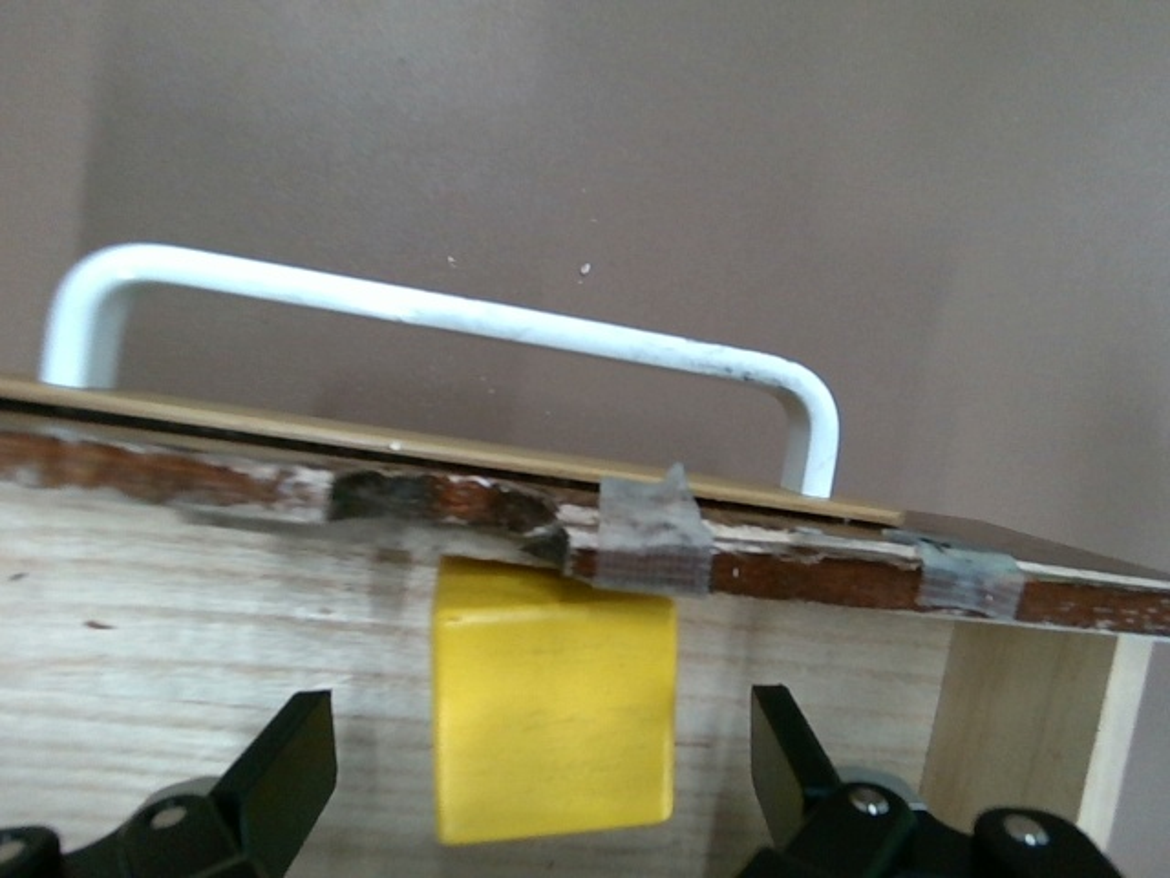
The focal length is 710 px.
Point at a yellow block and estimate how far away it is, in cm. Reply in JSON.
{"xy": [554, 668], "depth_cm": 13.7}
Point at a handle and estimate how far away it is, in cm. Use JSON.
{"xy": [95, 293], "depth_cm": 13.6}
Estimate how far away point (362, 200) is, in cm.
27.4
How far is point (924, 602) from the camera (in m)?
0.128
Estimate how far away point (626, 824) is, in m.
0.144
